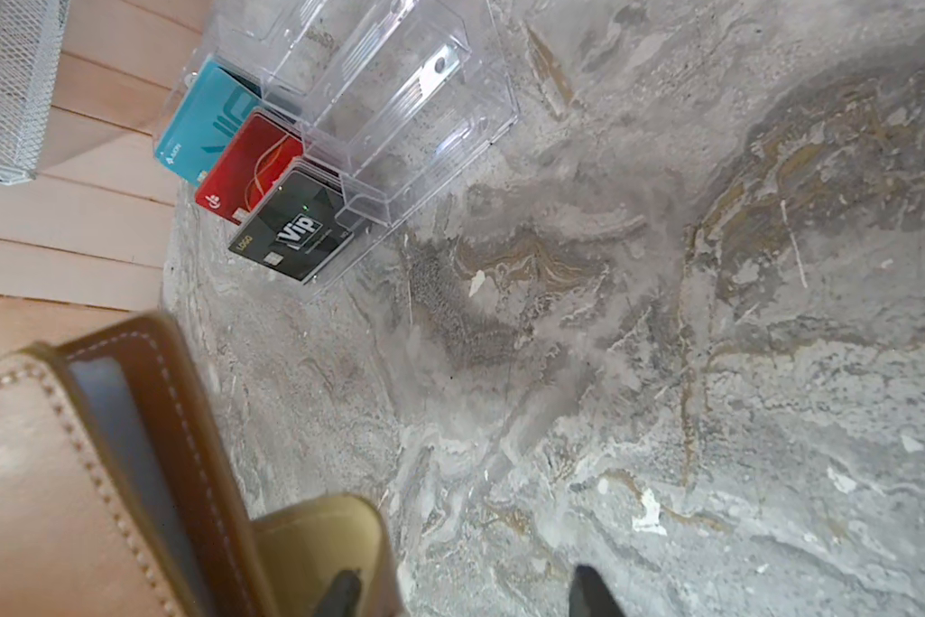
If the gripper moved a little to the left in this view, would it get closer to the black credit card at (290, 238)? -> yes
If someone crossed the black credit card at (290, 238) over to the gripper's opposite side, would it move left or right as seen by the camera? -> right
